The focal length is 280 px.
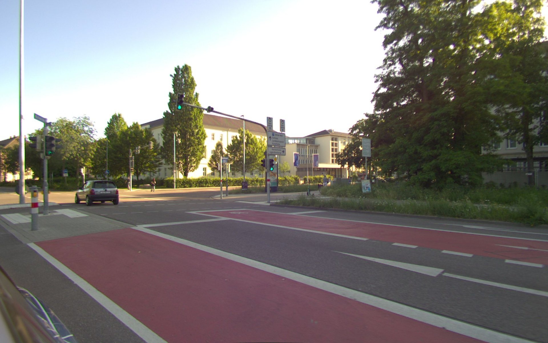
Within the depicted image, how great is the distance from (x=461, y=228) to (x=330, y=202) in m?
7.08

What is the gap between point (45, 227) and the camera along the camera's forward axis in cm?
872

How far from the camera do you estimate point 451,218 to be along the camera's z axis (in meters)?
11.0

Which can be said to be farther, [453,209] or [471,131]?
[471,131]

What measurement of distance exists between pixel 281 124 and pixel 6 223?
15550mm

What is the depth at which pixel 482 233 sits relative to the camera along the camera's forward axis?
26.6 feet

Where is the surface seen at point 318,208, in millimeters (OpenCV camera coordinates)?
(2622, 2004, 15400)

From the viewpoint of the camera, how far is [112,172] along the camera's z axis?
53.7 meters

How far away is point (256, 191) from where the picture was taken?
1282 inches

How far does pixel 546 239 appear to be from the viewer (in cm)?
724

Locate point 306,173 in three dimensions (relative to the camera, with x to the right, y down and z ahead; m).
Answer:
(9.21, 0.70, 72.27)

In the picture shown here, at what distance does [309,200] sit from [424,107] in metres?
9.70

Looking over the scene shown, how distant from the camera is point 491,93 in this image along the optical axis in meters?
16.0

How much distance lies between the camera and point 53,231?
8.00m

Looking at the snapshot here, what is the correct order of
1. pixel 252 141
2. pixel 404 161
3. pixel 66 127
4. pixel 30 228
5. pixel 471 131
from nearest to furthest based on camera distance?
pixel 30 228 < pixel 471 131 < pixel 404 161 < pixel 66 127 < pixel 252 141

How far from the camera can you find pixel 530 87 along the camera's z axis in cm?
1574

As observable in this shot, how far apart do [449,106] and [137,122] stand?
48.1 metres

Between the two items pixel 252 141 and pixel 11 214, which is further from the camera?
pixel 252 141

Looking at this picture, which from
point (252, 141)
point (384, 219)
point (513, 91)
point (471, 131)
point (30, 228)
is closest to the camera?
point (30, 228)

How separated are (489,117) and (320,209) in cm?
1396

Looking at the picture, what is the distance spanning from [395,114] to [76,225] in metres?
19.7

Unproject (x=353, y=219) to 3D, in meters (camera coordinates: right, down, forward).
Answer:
(3.25, 1.86, 11.07)
